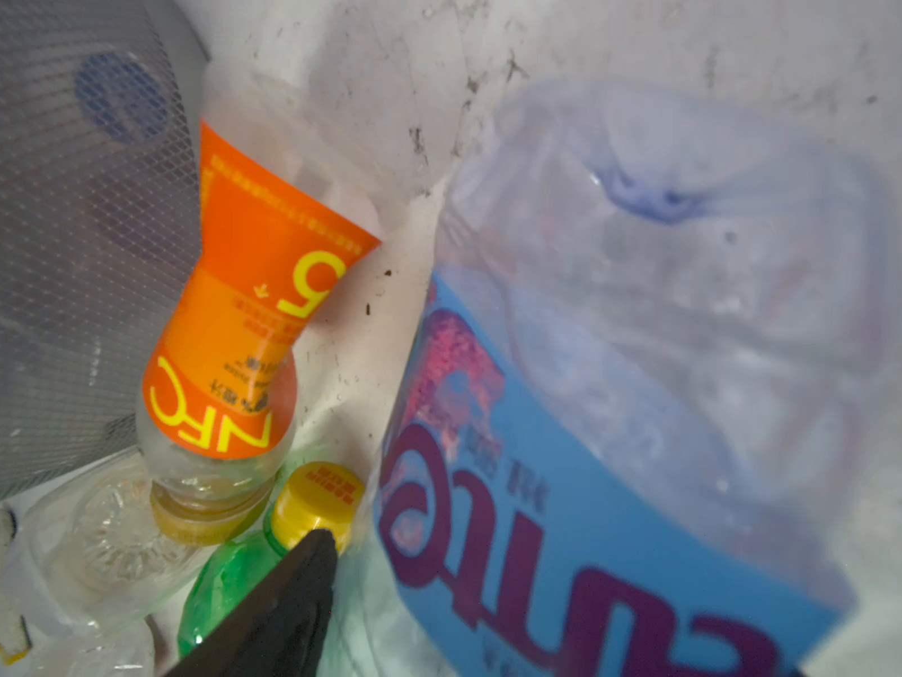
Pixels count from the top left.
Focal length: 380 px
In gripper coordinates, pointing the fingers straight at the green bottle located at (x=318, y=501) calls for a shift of 2.1 inches left and 0.8 inches down.
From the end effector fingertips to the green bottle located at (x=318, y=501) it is 2.5 inches.
